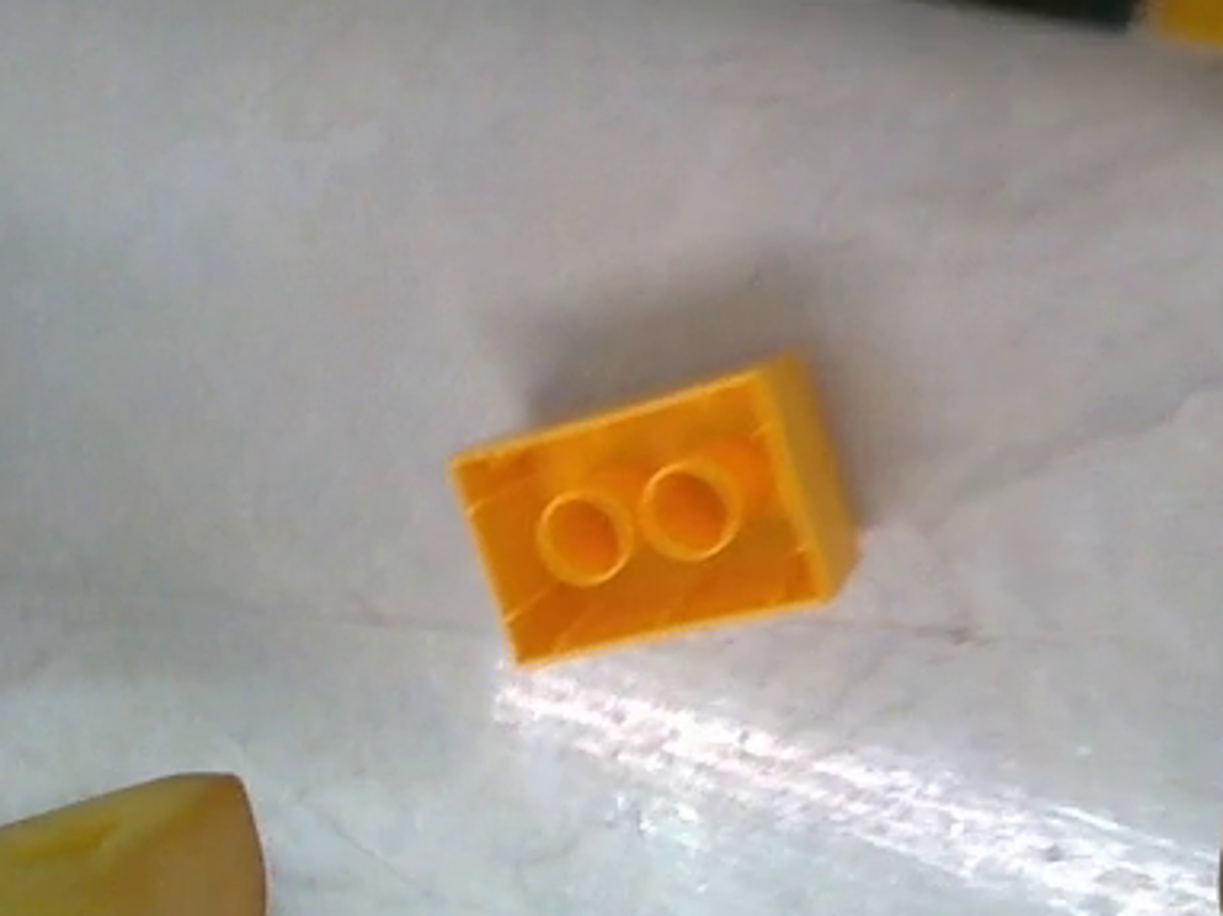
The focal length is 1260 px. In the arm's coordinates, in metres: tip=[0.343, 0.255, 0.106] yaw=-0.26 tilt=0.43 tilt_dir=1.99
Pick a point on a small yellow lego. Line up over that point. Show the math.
Small yellow lego: at (686, 507)
Spot straight below the gripper: (913, 531)
Offset right in the picture ≈ -0.028 m
Offset up in the picture ≈ 0.007 m
Picture right, in the arm's axes = (cos(yaw), sin(yaw)) = (cos(-0.26), sin(-0.26)) = (0.966, -0.257)
Picture up, in the arm's axes = (-sin(yaw), cos(yaw)) = (0.257, 0.966)
Move = offset right × picture right + offset up × picture up = -0.028 × (0.966, -0.257) + 0.007 × (0.257, 0.966) = (-0.025, 0.014) m
Target = tip + move = (0.343, 0.255) + (-0.025, 0.014) = (0.318, 0.269) m
Length of the move = √((-0.025)² + 0.014²) = 0.029 m
Already lined up (within 0.02 m)? 0.029 ≥ 0.02, so no
